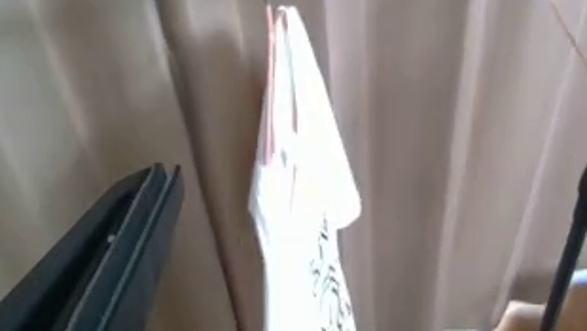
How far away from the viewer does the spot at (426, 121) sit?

0.87 m

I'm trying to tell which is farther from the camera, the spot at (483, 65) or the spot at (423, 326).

the spot at (423, 326)

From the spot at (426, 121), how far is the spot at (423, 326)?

0.52 m

